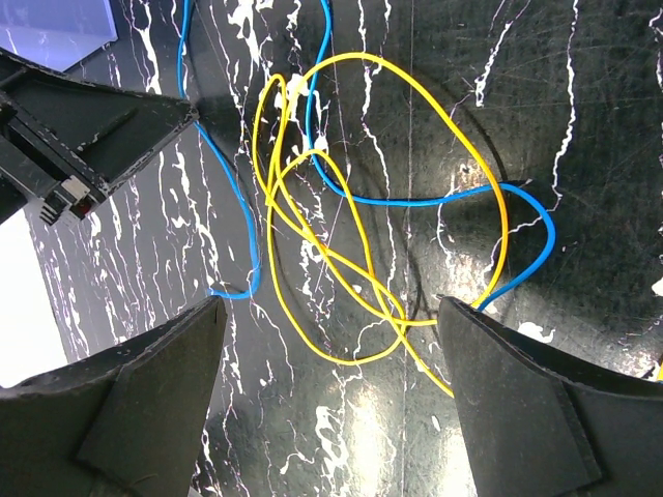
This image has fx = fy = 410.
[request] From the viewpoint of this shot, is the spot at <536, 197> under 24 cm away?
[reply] yep
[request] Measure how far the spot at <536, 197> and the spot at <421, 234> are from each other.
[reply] 4.9 cm
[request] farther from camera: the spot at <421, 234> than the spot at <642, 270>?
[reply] yep
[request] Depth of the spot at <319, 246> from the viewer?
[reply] 20.7 cm
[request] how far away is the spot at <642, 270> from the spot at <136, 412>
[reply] 15.0 cm
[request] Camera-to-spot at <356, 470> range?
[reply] 24.9 cm
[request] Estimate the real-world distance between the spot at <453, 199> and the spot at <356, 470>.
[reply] 18.2 cm
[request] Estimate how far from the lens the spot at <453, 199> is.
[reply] 16.2 cm
